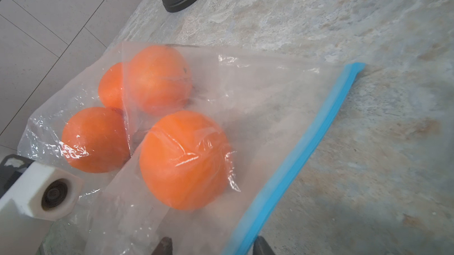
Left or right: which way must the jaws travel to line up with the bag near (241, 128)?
right

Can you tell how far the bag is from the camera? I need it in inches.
8 in

